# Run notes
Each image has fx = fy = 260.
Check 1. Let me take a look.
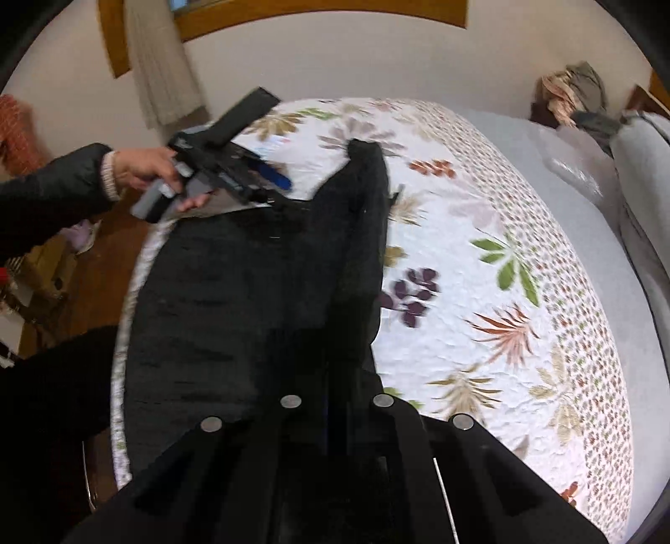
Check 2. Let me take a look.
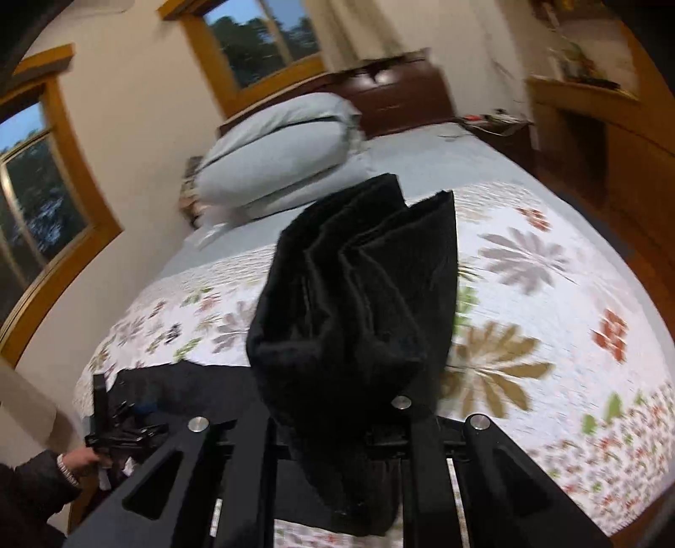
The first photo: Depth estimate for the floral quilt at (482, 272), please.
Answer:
296 millimeters
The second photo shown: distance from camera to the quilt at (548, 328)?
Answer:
241 millimeters
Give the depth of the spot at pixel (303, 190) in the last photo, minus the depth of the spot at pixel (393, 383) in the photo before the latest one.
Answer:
752 millimeters
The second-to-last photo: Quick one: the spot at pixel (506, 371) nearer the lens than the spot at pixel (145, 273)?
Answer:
yes
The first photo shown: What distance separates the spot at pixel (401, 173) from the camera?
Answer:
388 millimeters
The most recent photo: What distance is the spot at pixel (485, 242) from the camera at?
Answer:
415 millimeters
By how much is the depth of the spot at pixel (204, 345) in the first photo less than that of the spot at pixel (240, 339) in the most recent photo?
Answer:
283 millimeters
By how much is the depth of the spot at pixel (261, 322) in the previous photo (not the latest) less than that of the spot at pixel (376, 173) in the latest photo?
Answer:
729 millimeters
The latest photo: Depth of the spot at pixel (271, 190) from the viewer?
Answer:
1002 millimeters
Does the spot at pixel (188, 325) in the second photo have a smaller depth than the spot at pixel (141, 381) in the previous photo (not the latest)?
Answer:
no
